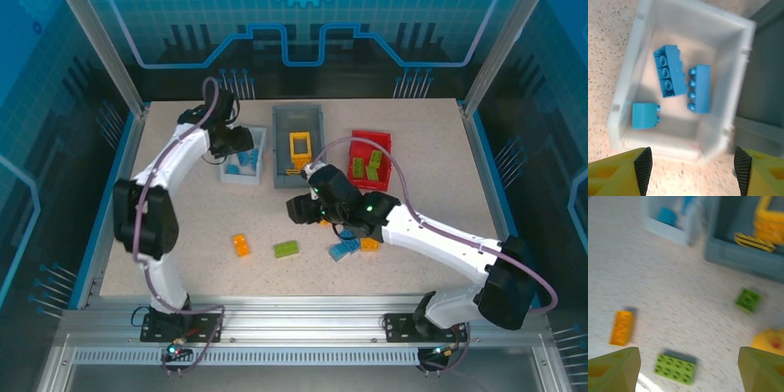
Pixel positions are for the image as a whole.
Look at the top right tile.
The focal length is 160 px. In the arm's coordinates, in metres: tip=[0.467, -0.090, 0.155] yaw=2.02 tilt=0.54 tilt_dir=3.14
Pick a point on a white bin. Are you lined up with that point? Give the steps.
White bin: pixel (683, 149)
Spot straight below the gripper: (669, 122)
Gap right in the picture: about 0.014 m
Gap up in the picture: about -0.027 m
Picture right, in the arm's axes = (cos(yaw), sin(yaw)) = (cos(2.02), sin(2.02)) = (-0.434, 0.901)
Picture up, in the arm's axes = (-sin(yaw), cos(yaw)) = (-0.901, -0.434)
Move = gap right * picture right + gap up * picture up = 0.014 * (-0.434, 0.901) + (-0.027) * (-0.901, -0.434) = (0.018, 0.024) m
New position = tip + move = (0.467, -0.090) + (0.018, 0.024) = (0.485, -0.066) m
Distance to move = sqrt(0.018^2 + 0.024^2) = 0.030 m
Lined up (within 0.02 m)? 0.030 >= 0.02, so no
